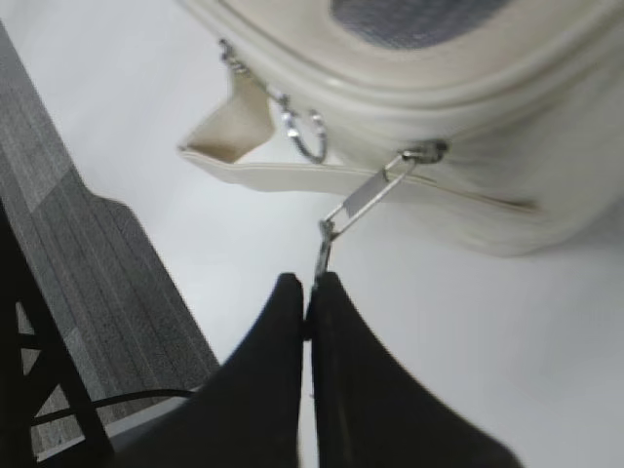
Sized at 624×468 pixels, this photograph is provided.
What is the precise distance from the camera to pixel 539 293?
6.24 inches

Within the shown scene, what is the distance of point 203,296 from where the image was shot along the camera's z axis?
23.1 cm

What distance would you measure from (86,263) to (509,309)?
116.1 cm

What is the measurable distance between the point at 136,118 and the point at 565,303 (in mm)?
253

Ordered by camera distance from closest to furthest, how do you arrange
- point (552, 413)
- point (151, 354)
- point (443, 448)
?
1. point (443, 448)
2. point (552, 413)
3. point (151, 354)

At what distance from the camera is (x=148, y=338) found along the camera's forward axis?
1.012 meters

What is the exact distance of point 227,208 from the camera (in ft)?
0.784

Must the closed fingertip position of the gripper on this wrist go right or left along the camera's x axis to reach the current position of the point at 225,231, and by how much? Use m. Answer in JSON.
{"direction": "left", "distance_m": 0.042}

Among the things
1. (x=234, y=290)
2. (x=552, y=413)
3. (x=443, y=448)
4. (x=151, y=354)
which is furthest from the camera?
(x=151, y=354)

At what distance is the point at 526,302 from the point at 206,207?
6.17 inches

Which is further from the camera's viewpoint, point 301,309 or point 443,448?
point 301,309

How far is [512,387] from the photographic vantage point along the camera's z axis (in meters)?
0.156

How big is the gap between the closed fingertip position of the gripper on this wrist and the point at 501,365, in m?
0.077

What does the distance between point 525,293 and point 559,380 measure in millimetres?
28

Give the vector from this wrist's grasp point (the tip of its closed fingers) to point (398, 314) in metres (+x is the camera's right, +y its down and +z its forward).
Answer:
(0.033, 0.011, 0.058)

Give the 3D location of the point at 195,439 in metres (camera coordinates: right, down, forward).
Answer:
(-0.015, 0.028, 0.060)

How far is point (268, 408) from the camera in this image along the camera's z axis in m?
0.068

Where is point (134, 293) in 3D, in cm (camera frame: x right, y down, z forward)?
(-39.4, 17.0, 105.2)

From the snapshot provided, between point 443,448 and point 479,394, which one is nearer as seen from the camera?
point 443,448

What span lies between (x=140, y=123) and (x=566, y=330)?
250 mm

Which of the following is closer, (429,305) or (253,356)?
(253,356)

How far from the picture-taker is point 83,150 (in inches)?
12.44

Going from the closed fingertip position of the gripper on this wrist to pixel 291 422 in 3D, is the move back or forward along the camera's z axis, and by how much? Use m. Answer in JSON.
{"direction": "back", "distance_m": 0.056}

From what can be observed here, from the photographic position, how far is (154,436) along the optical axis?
0.061 metres

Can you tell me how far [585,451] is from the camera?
142 millimetres

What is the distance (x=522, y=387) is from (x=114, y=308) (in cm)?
106.1

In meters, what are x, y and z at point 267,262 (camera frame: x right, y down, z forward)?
(-0.021, 0.021, 0.219)
